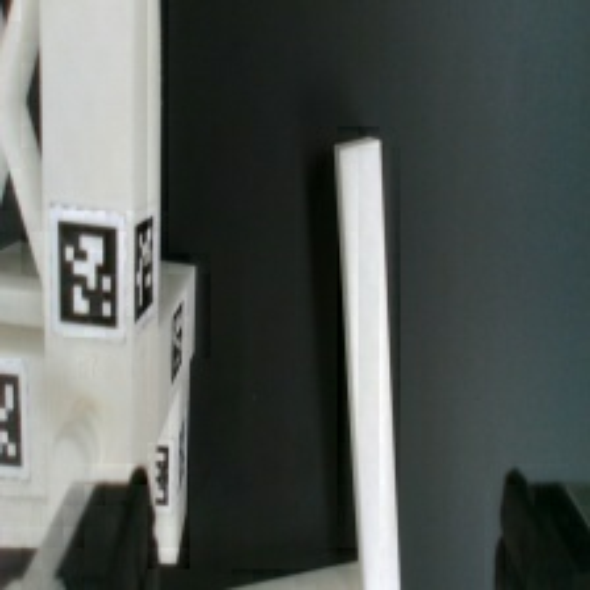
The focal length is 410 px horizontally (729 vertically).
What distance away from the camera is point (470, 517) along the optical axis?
269 millimetres

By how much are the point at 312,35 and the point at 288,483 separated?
0.496 feet

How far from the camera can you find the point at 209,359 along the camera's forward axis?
0.249 metres

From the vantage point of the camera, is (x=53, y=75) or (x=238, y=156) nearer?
(x=53, y=75)

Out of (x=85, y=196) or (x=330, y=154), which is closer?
(x=85, y=196)

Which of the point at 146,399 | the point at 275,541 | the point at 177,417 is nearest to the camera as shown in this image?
the point at 146,399

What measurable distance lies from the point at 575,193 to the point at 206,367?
0.225m

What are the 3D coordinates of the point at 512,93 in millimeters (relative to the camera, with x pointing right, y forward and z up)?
(120, 235, 62)

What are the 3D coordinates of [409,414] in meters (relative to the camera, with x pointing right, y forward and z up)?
(0.068, 0.258, -0.043)

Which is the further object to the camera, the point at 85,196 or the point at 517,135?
the point at 517,135

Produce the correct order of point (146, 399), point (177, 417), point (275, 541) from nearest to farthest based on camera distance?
point (146, 399) → point (177, 417) → point (275, 541)

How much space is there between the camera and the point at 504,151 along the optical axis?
9.41 inches

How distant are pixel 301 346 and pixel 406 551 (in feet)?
0.343

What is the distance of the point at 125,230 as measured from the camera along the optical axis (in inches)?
5.51

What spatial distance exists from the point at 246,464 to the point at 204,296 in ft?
0.214

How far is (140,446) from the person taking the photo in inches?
6.26

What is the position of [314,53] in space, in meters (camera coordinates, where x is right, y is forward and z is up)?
(0.009, 0.229, 0.073)

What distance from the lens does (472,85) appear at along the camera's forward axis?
0.234 m

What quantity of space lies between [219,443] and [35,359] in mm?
127

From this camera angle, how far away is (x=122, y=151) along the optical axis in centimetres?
13.7

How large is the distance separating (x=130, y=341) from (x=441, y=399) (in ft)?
0.613

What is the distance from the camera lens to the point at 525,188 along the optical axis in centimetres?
24.2

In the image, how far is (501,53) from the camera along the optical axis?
232 mm
